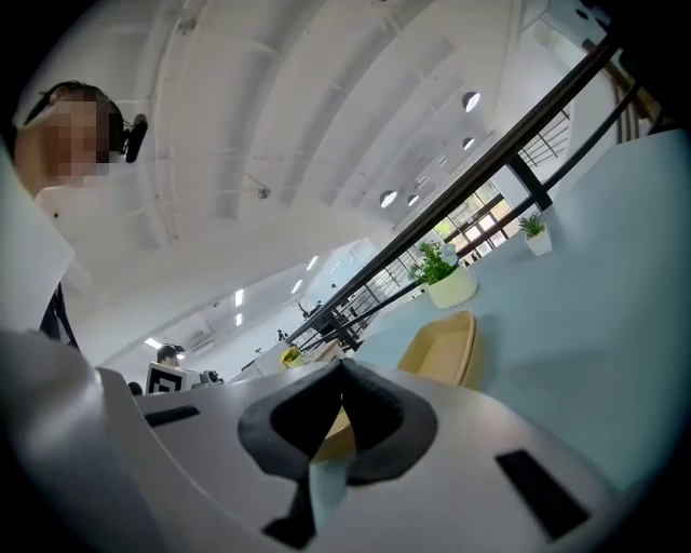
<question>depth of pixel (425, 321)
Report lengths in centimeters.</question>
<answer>42 cm.</answer>
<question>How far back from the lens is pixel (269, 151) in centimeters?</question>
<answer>226 cm.</answer>
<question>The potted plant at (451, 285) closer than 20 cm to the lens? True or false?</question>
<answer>False.</answer>
